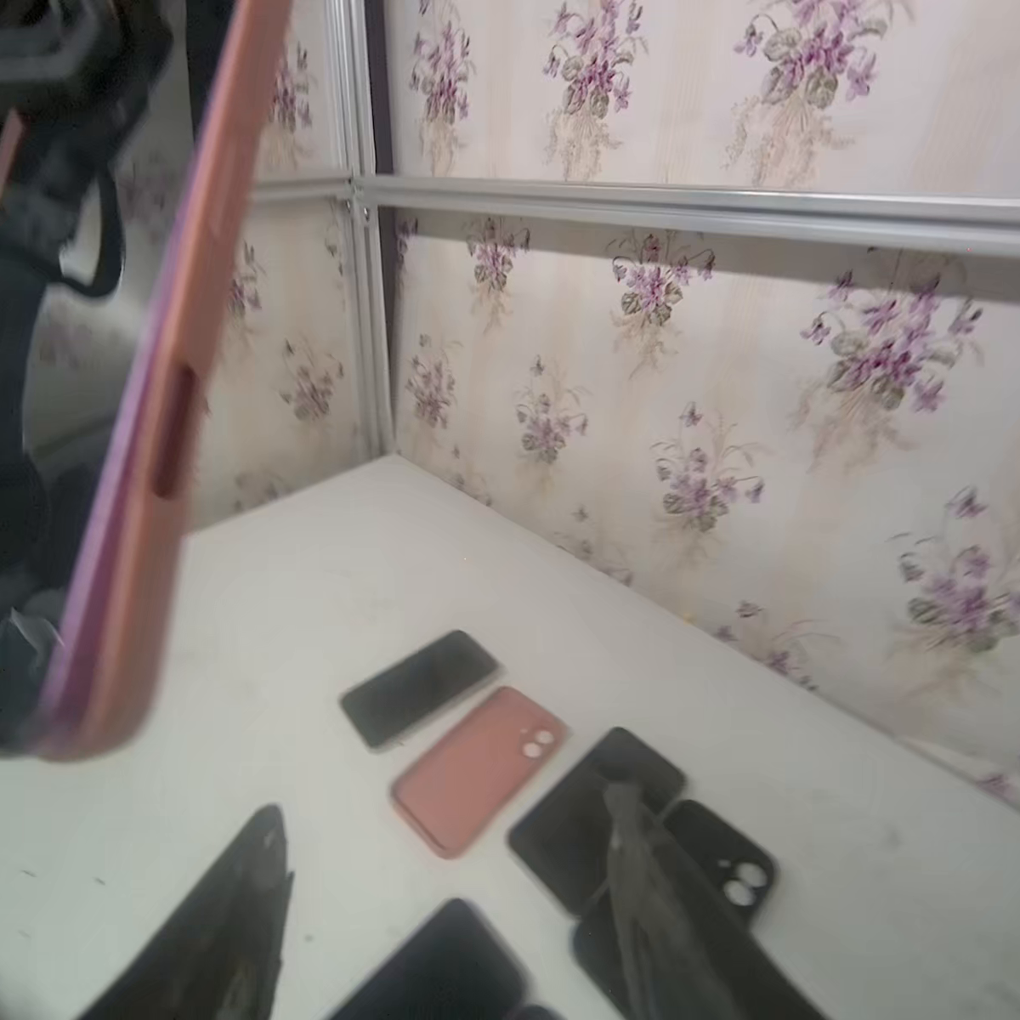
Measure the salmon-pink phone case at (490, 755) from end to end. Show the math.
True span ≈ 14.8 cm
Opposite edges: (416, 830), (539, 706)
Span in the image = √((539 − 416)² + (830 − 706)²) = 175 px
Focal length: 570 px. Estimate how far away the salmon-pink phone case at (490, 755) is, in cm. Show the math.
Depth = focal length × true span / span in the image = 570 × 14.8 / 175 = 48.2 cm
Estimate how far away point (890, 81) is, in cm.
42.7
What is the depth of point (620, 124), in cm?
58.7
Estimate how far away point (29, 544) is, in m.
0.10
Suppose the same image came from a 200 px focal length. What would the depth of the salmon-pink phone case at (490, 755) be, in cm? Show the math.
Depth = focal length × true span / span in the image = 200 × 14.8 / 175 = 16.9 cm
